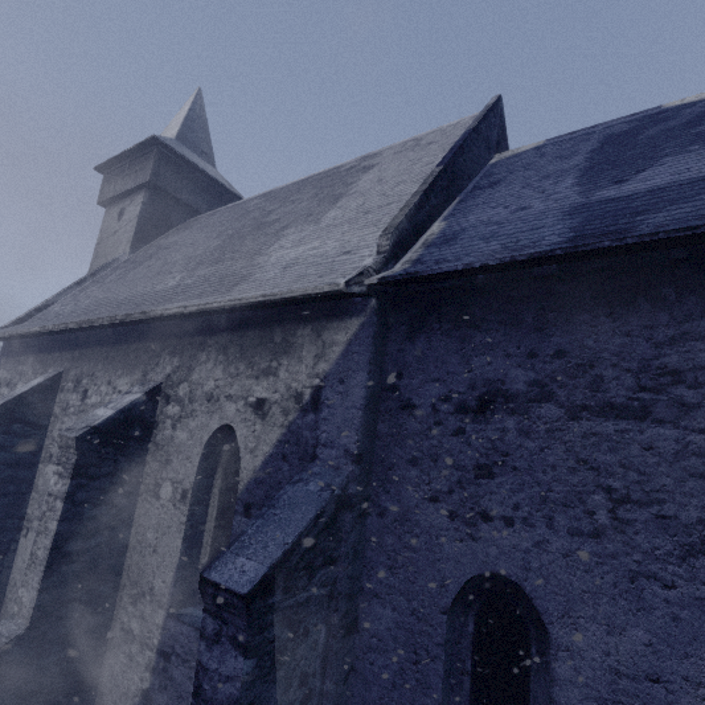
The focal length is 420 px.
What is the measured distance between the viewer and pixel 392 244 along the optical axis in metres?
5.64

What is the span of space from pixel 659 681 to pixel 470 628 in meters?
1.63

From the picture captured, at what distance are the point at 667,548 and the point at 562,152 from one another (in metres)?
6.72

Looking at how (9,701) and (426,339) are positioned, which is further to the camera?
(9,701)

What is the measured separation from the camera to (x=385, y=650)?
14.6 feet

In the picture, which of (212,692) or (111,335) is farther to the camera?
(111,335)

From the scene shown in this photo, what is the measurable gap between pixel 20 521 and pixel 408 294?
9.91m

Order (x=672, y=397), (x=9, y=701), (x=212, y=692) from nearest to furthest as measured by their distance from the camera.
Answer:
1. (x=672, y=397)
2. (x=212, y=692)
3. (x=9, y=701)

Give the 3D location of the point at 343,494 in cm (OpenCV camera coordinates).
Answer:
(-9, 159, 472)

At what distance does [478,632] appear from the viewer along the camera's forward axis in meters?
4.12

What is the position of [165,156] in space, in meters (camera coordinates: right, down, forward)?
(-6.97, -7.38, 16.68)

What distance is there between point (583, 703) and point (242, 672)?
287 centimetres

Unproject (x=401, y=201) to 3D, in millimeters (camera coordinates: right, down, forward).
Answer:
(839, -2510, 7090)

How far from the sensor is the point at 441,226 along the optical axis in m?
6.40

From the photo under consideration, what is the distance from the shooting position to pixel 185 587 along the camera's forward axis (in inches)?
248

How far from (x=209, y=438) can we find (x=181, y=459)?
674 millimetres

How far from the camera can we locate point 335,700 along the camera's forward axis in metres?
4.39

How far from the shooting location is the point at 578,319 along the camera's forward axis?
13.4 ft

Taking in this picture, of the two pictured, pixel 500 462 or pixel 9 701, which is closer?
pixel 500 462

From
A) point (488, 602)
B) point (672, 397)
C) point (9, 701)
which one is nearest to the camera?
point (672, 397)

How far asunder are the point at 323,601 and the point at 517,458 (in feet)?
8.28

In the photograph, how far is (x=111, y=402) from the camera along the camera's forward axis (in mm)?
7490

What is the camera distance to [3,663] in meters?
5.77
